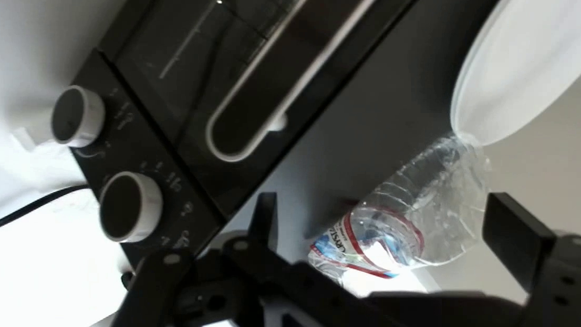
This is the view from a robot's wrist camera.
1. Measured from the camera, is the spot at (312, 316) farther than the spot at (249, 37)?
No
2. From where the camera is, is the spot at (108, 115) the more distant one compared to the spot at (118, 180)?
Yes
3. Which would the camera see as farther away: the spot at (17, 118) or the spot at (557, 8)?
I think the spot at (17, 118).
4. how far between the spot at (557, 8) and the spot at (118, 180)
Roughly is fine.
About 29 centimeters, straight-line.
5. depth of the spot at (410, 114)
Roughly is fine.
Estimated at 24 centimeters.
